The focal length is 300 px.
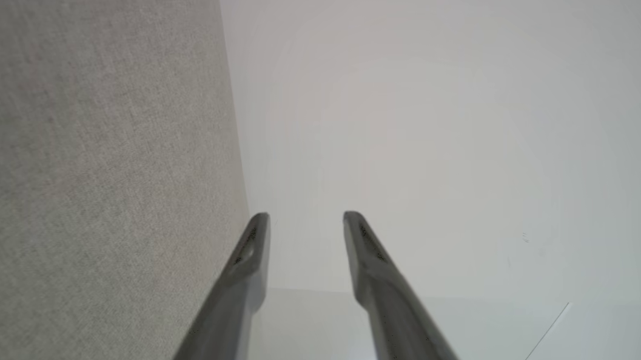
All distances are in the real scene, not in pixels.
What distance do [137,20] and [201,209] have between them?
14.9 centimetres

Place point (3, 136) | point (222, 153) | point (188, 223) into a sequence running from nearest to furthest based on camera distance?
point (3, 136) → point (188, 223) → point (222, 153)

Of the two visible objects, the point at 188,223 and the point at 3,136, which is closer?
the point at 3,136

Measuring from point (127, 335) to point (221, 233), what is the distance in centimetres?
12.8

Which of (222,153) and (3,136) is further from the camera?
(222,153)

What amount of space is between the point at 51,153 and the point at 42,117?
1.6cm

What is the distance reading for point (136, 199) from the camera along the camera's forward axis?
0.592 ft

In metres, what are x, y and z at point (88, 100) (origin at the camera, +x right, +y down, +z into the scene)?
(-0.119, -0.041, 0.145)

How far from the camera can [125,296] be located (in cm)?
17.7

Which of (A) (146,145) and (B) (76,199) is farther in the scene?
(A) (146,145)

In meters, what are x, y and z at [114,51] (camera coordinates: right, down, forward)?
(-0.116, -0.073, 0.160)

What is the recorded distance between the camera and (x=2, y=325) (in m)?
0.11

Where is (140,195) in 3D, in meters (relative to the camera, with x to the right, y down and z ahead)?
(-0.114, 0.010, 0.183)

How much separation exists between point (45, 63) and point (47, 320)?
4.66 inches

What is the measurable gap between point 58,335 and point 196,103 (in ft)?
0.60

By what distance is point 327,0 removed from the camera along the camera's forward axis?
460 mm

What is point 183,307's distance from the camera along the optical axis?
234 mm

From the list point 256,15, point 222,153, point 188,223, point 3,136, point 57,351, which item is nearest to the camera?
point 3,136

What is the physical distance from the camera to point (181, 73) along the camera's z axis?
0.744 ft

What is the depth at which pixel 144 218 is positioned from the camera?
7.38 inches

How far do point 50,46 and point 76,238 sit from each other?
0.09 meters

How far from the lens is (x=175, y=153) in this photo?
21.9 centimetres

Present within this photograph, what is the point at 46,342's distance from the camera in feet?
0.43
